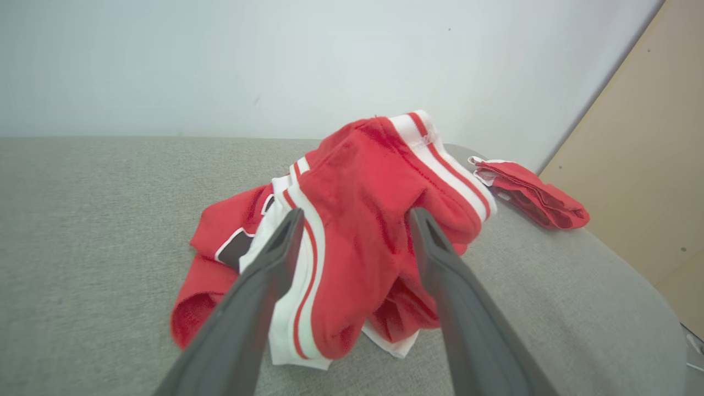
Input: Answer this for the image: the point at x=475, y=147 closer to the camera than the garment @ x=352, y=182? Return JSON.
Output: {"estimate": false}
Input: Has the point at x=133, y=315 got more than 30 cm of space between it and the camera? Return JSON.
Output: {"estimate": false}
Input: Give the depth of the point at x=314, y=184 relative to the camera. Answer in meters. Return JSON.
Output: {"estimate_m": 0.142}
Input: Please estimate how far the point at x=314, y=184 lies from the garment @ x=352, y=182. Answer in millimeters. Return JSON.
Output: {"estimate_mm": 23}
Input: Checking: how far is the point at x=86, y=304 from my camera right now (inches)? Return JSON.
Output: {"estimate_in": 5.4}
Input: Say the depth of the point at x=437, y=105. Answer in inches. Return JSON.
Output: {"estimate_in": 26.8}
